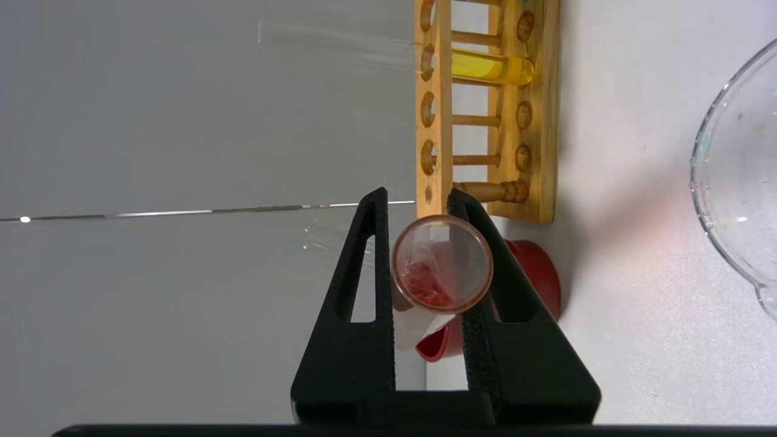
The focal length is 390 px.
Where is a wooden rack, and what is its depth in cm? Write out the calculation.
Location: (516, 192)
Opposite edges: (416, 111), (557, 111)
Size in the image = 557 - 416 = 141 px
True size: about 9.4 cm
Depth = focal length * true size / size in the image = 390 * 9.4 / 141 = 26.0 cm
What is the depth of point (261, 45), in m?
0.403
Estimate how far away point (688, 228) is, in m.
0.186
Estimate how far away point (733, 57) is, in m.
0.165
